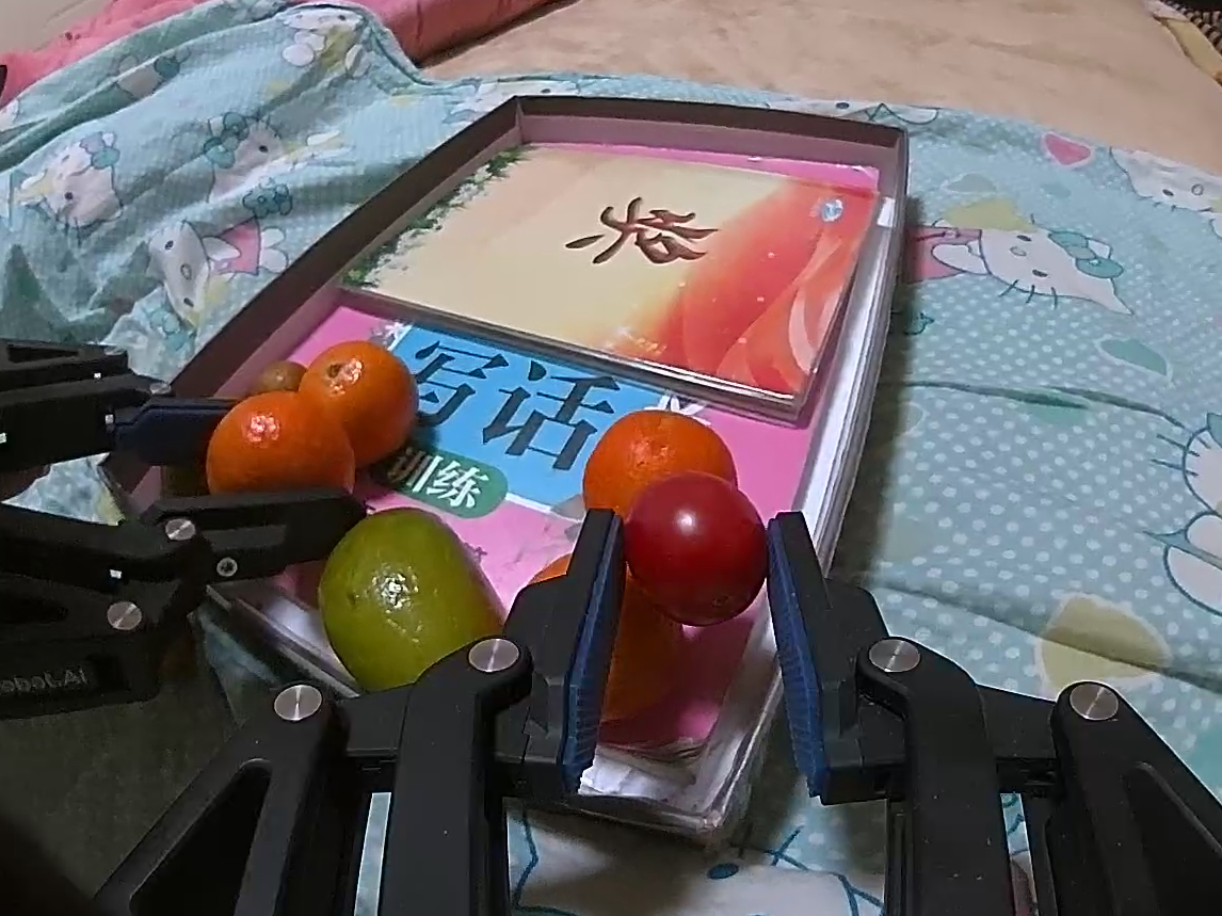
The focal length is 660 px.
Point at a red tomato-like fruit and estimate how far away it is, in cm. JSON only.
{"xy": [692, 532], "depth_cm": 11.4}
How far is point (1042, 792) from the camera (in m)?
0.061
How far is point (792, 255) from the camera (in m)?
0.254
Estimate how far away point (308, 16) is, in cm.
43.9
